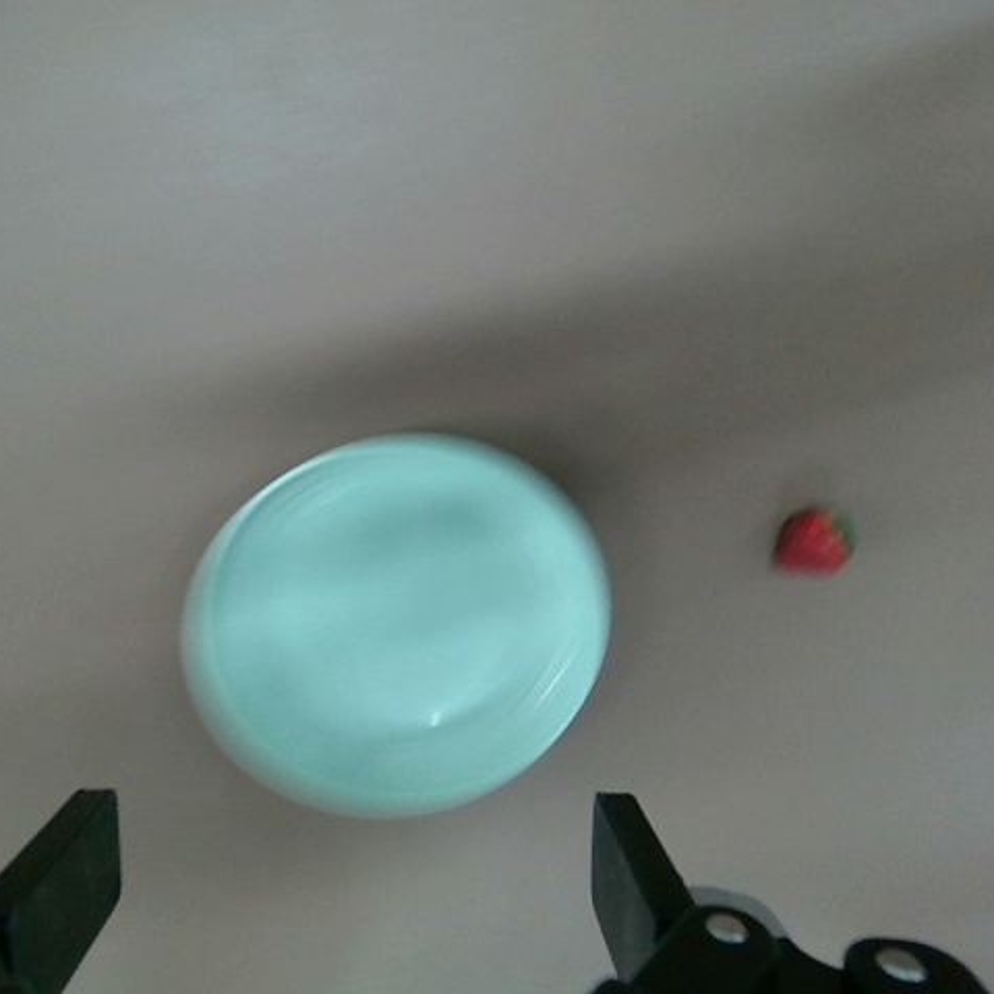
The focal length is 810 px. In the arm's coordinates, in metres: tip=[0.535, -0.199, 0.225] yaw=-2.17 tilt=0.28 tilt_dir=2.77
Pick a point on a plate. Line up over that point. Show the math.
Plate: at (394, 630)
Where the gripper would land: (353, 468)
Offset right in the image ≈ 0.018 m
Offset up in the image ≈ -0.088 m
Image right, in the arm's axes = (cos(yaw), sin(yaw)) = (cos(-2.17), sin(-2.17)) = (-0.564, -0.826)
Image up, in the arm's axes = (-sin(yaw), cos(yaw)) = (0.826, -0.564)
Move = offset right × image right + offset up × image up = 0.018 × (-0.564, -0.826) + (-0.088) × (0.826, -0.564) = (-0.083, 0.035) m
New position = tip + move = (0.535, -0.199) + (-0.083, 0.035) = (0.452, -0.164) m
Distance to move = √((-0.083)² + 0.035²) = 0.090 m
Lined up before the move (within 0.02 m)? 0.090 ≥ 0.02, so no
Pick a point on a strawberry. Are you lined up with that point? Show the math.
Strawberry: at (812, 543)
Where the gripper would land: (353, 468)
Offset right in the image ≈ 0.232 m
Offset up in the image ≈ -0.050 m
Image right, in the arm's axes = (cos(yaw), sin(yaw)) = (cos(-2.17), sin(-2.17)) = (-0.564, -0.826)
Image up, in the arm's axes = (-sin(yaw), cos(yaw)) = (0.826, -0.564)
Move = offset right × image right + offset up × image up = 0.232 × (-0.564, -0.826) + (-0.050) × (0.826, -0.564) = (-0.172, -0.163) m
New position = tip + move = (0.535, -0.199) + (-0.172, -0.163) = (0.363, -0.362) m
Distance to move = √((-0.172)² + (-0.163)²) = 0.237 m
Lined up (within 0.02 m)? 0.237 ≥ 0.02, so no
